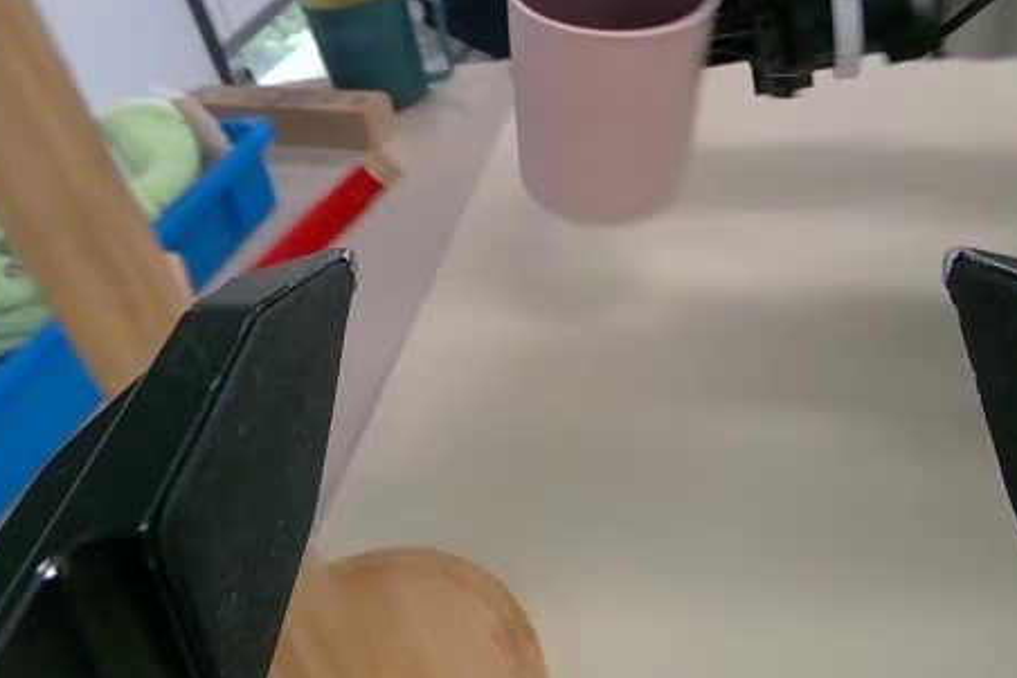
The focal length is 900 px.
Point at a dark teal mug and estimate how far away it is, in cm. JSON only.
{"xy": [358, 12], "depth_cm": 70.0}
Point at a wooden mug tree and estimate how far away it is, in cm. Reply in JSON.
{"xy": [367, 670], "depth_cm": 28.0}
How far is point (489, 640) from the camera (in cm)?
30.7
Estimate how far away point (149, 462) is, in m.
0.063
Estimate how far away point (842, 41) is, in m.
0.367
